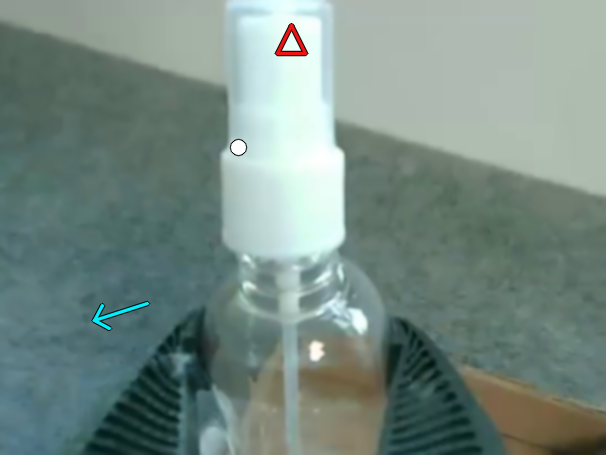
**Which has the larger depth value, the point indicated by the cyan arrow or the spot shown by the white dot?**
The point indicated by the cyan arrow

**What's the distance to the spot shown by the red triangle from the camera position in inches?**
Roughly 3.4 inches

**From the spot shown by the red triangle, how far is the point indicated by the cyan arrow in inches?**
Roughly 8.9 inches

